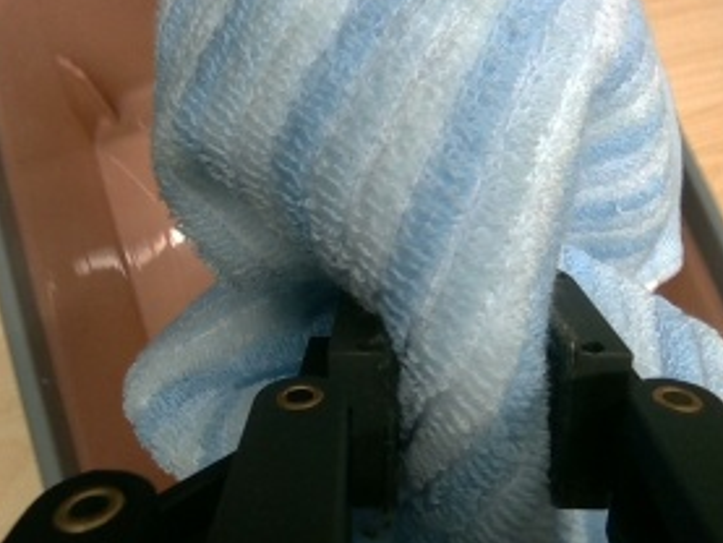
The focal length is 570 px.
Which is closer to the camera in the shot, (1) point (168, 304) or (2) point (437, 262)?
(2) point (437, 262)

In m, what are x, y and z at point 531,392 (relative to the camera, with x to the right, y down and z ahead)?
(0.024, 0.017, 0.078)

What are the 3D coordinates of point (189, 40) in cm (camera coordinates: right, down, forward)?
(-2.6, -3.5, 8.8)

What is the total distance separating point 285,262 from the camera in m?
0.098

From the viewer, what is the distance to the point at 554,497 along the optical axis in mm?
79

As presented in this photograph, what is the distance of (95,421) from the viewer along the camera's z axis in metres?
0.165

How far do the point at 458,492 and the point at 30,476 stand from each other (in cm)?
19.9

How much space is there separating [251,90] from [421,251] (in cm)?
3.4

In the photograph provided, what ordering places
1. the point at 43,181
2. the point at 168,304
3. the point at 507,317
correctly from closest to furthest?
the point at 507,317
the point at 43,181
the point at 168,304

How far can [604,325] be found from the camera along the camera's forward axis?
0.080m

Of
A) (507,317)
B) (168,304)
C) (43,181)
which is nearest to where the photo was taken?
(507,317)

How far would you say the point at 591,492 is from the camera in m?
0.077

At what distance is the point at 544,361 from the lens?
0.260 feet

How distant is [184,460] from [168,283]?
0.153m

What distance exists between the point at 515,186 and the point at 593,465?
4.0 cm

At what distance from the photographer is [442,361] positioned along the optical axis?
0.079m

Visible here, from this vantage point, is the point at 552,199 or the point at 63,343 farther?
the point at 63,343

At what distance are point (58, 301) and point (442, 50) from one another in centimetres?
14.1

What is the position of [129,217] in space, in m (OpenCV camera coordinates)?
(-0.095, -0.022, 0.242)

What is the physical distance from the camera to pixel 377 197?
80 mm

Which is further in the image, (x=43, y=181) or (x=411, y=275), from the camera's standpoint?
(x=43, y=181)

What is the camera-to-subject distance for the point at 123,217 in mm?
241

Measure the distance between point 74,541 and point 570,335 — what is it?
2.46 inches
